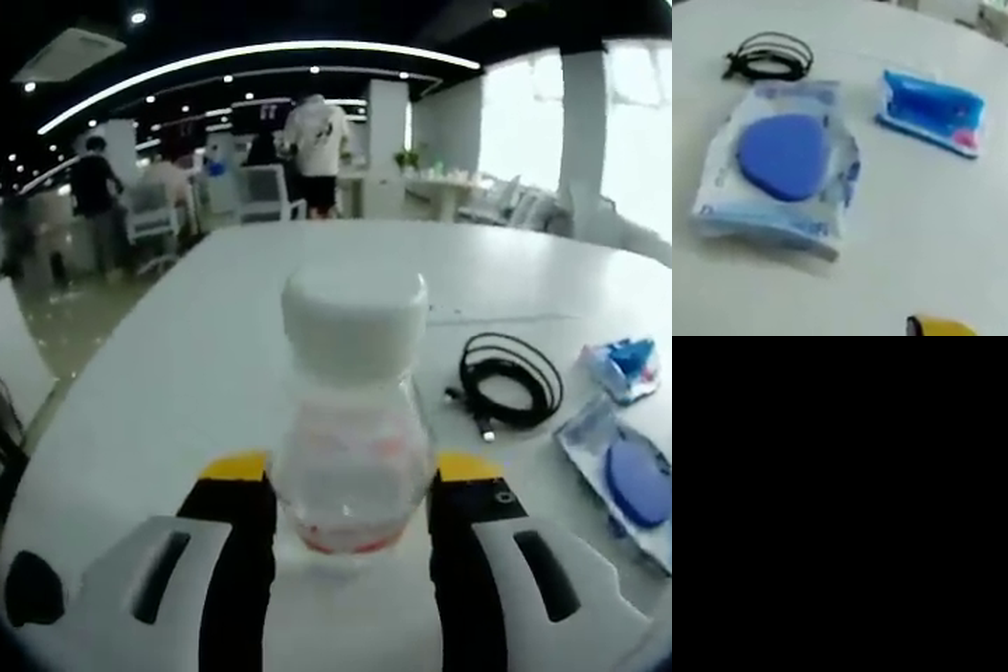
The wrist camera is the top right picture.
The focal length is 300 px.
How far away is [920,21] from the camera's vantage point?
2.582 ft

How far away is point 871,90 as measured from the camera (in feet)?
1.273

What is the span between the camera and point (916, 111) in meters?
0.343

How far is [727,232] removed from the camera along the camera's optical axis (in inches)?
6.88

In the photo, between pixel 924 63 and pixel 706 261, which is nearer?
pixel 706 261

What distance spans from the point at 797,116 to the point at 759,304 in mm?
187

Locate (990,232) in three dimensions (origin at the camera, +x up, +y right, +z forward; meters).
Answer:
(-0.053, 0.143, 0.244)

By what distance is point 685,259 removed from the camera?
0.566 ft

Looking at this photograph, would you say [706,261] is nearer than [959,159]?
Yes

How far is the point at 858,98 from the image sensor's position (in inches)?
14.31

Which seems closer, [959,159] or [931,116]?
[959,159]

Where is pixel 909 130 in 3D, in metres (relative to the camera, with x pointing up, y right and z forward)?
(0.041, 0.079, 0.324)

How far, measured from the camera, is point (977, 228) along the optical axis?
245 mm

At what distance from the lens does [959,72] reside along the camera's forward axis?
0.520m

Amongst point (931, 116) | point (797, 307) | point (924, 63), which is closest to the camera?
point (797, 307)

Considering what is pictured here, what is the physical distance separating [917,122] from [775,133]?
6.58 inches

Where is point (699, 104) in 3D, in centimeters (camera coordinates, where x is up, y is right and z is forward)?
(7.7, -15.7, 30.9)

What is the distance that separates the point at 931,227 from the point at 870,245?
0.060 meters

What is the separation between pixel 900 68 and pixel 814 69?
152 millimetres

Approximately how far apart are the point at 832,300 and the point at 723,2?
85.3 centimetres

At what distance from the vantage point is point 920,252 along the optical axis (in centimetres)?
21.6

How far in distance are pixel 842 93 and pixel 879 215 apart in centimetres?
18.7

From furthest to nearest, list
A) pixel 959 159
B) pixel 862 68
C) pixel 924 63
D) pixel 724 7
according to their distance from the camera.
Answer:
pixel 724 7
pixel 924 63
pixel 862 68
pixel 959 159
